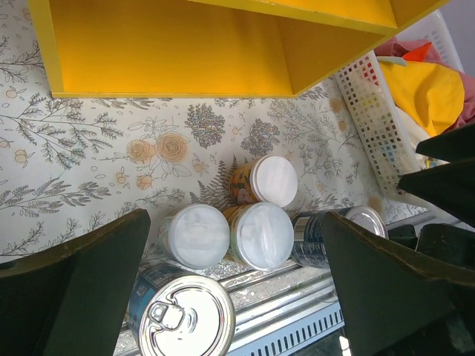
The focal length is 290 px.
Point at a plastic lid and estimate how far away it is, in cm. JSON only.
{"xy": [274, 183], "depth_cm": 34.9}
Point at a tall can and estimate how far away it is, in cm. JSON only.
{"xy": [180, 311], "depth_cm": 24.5}
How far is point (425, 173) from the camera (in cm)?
24.0
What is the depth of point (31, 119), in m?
0.305
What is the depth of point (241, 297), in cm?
38.8
